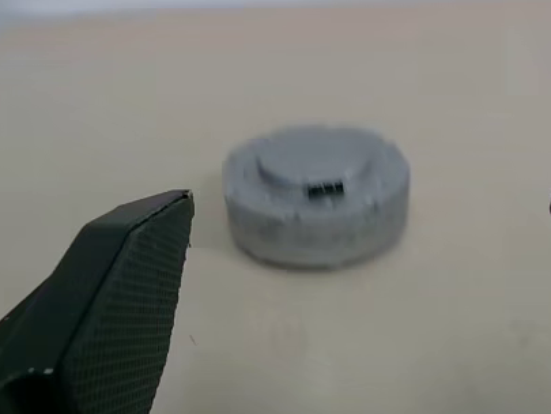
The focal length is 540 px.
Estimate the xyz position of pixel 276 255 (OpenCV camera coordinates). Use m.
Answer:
(0.001, 0.020, 0.230)

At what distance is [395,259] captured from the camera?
0.232 m

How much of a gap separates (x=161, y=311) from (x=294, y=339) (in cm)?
11.3

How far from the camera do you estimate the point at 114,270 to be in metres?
0.070

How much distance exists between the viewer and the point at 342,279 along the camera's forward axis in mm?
225

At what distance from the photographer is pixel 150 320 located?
81 mm

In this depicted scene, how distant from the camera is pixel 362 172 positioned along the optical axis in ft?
0.743

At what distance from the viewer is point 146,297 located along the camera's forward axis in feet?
0.260

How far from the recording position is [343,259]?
0.749 feet

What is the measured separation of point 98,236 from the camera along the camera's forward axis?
0.077 m

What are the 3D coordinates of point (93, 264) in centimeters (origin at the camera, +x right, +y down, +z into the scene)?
(-2.3, 0.7, 7.1)

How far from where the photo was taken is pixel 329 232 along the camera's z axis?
0.216 metres

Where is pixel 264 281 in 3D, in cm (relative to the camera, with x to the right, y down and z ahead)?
(-0.4, 3.1, 22.8)
